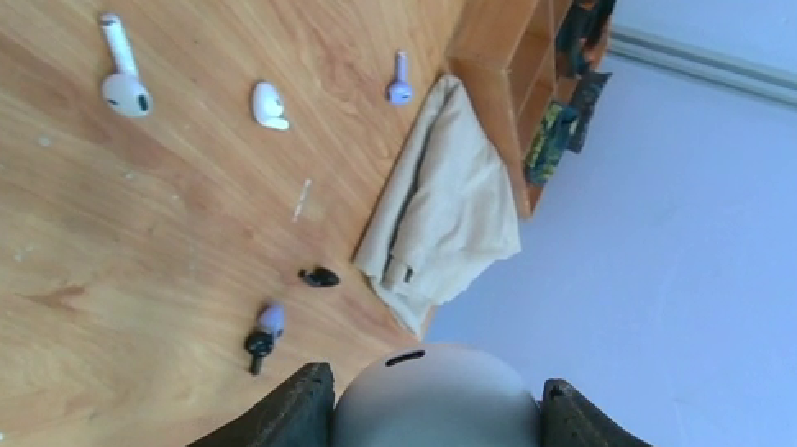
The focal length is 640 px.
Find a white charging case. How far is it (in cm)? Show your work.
Location: (437, 439)
Endpoints: (332, 440), (538, 440)
Span in the image = 538 - 332 = 206 px
Physical span ≈ 4.6 cm
Depth = focal length · physical span / span in the image = 640 · 4.6 / 206 = 14.3 cm
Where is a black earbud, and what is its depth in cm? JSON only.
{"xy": [318, 275], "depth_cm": 41.8}
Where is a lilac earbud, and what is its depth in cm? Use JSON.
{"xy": [399, 76], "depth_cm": 41.8}
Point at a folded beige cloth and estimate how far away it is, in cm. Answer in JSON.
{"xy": [437, 215], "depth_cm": 51.4}
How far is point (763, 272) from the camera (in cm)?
76.1
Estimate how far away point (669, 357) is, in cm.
76.5
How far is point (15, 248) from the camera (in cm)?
21.2
